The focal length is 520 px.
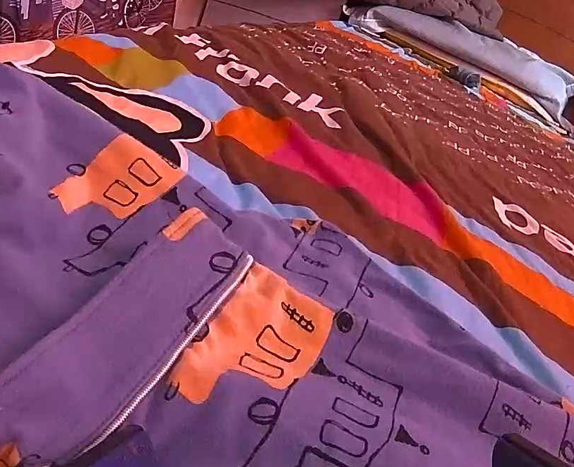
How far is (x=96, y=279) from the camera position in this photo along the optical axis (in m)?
0.197

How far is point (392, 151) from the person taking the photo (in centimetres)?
48.9

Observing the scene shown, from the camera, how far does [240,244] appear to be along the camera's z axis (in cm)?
24.9

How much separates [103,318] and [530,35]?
5.829 feet

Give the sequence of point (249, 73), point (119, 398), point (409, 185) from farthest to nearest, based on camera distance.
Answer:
1. point (249, 73)
2. point (409, 185)
3. point (119, 398)

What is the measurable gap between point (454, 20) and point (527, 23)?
14.10 inches

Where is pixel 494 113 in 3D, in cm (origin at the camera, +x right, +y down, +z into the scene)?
(42.6, -26.2, 102.7)

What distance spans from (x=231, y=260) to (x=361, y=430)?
0.085 m

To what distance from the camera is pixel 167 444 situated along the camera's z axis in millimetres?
143

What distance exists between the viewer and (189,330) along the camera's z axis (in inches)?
7.06

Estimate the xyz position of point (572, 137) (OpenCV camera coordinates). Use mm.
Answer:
(744, -277, 1242)

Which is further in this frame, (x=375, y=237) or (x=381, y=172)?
(x=381, y=172)

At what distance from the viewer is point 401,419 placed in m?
0.187

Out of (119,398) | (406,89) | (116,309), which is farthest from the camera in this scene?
(406,89)

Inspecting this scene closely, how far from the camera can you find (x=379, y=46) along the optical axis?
1.214 metres

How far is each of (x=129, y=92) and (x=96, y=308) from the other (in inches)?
11.15

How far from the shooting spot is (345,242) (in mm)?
278

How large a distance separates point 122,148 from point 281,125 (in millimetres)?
224

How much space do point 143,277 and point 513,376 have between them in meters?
0.175

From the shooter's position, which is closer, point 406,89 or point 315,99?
point 315,99

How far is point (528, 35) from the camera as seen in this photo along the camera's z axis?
5.097 ft

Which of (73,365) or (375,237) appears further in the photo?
(375,237)

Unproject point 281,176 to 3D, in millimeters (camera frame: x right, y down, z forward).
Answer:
(-4, -40, 366)
